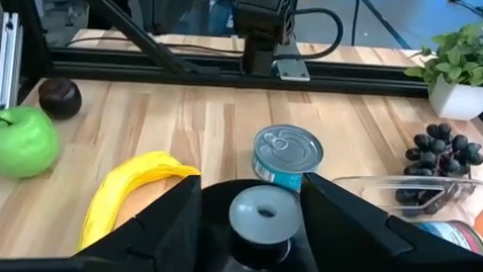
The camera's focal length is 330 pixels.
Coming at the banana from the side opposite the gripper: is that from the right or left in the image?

left

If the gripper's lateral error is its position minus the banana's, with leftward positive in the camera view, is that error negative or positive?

negative

